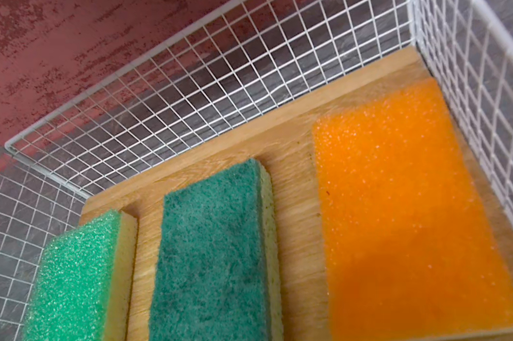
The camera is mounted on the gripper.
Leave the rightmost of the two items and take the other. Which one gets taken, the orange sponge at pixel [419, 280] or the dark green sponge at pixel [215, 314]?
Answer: the dark green sponge
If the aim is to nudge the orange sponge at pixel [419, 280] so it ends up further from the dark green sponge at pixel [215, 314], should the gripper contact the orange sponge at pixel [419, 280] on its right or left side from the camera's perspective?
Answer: left
